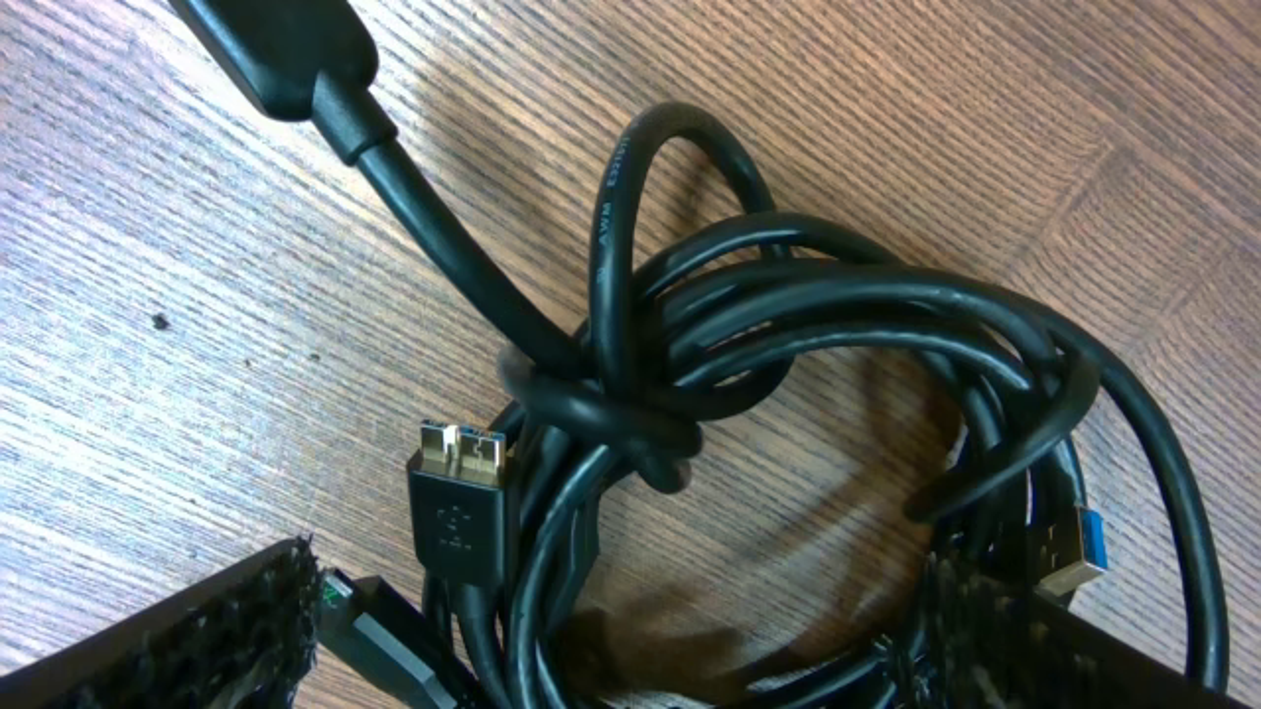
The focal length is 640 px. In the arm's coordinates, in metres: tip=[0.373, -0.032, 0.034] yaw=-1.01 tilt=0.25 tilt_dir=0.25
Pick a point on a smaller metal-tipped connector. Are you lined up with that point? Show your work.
Smaller metal-tipped connector: at (1070, 552)
Where the gripper would land: (616, 511)
Offset right in the image ≈ 0.079 m
Offset up in the image ≈ -0.004 m
Image right, in the arm's axes = (cos(yaw), sin(yaw)) = (cos(-1.01), sin(-1.01)) = (0.532, -0.847)
Image up, in the arm's axes = (-sin(yaw), cos(yaw)) = (0.847, 0.532)
Move = offset right × image right + offset up × image up = 0.079 × (0.532, -0.847) + (-0.004) × (0.847, 0.532) = (0.039, -0.069) m
New position = tip + move = (0.373, -0.032) + (0.039, -0.069) = (0.412, -0.101) m
Length of the move = √(0.039² + (-0.069)²) = 0.079 m
Lined up (within 0.02 m)? 0.079 ≥ 0.02, so no
